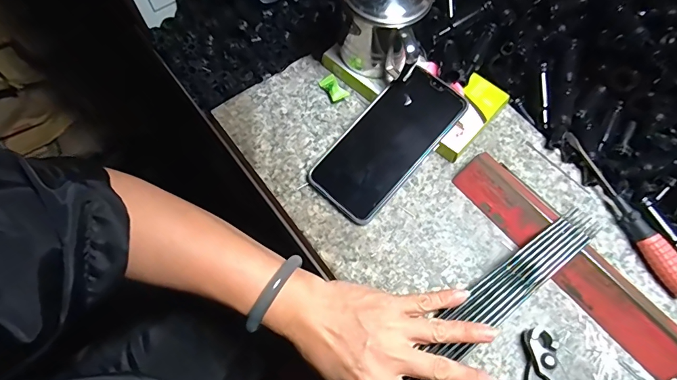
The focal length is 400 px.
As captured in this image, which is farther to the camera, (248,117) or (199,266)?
(248,117)

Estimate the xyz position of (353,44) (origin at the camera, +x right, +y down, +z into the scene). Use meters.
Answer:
(0.016, -0.149, 0.411)

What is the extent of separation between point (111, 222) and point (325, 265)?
172 mm

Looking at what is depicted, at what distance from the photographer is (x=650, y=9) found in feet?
1.260

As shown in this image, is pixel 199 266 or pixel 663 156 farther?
pixel 663 156

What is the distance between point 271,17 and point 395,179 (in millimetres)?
252

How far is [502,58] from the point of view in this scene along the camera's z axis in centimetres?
41.4

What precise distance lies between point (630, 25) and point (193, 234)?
0.445m

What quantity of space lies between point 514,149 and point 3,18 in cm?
96.1

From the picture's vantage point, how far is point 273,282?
306mm

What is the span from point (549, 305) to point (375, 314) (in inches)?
6.17

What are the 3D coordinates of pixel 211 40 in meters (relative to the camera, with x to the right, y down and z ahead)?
(-0.143, -0.168, 0.453)

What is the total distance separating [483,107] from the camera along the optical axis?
15.92 inches

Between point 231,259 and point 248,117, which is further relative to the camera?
point 248,117

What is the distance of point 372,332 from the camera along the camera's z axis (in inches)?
11.86

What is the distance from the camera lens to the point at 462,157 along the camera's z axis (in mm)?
404

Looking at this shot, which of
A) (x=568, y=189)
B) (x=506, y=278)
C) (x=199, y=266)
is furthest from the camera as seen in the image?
(x=568, y=189)

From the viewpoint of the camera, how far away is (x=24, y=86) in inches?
37.71

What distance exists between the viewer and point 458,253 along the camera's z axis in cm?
36.3

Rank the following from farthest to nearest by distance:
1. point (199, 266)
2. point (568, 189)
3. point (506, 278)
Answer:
point (568, 189)
point (506, 278)
point (199, 266)

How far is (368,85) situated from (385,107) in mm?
43

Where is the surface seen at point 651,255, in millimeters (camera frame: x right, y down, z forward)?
(274, 57, 352)

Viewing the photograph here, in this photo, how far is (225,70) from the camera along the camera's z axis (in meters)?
0.456
